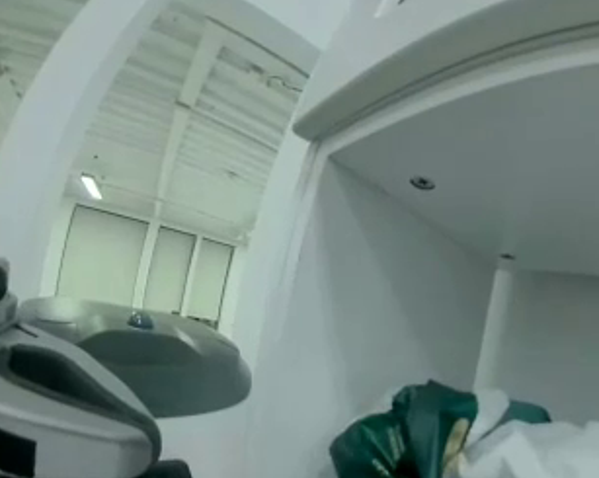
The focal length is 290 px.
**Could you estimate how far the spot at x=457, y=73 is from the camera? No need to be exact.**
Around 11 cm

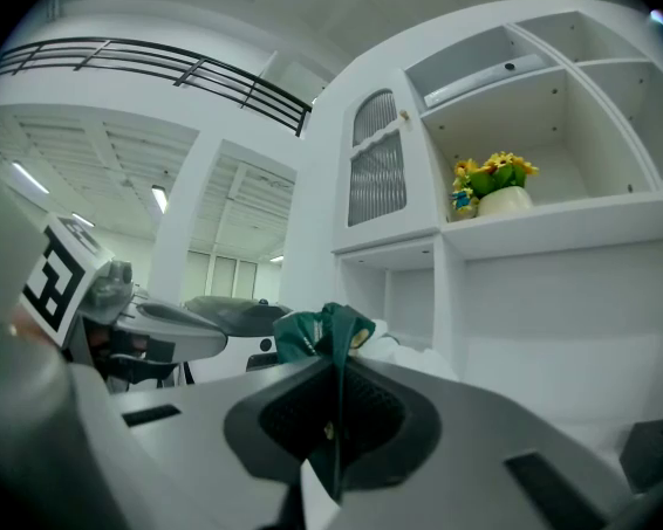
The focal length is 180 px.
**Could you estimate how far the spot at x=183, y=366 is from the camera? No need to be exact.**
Around 58 cm

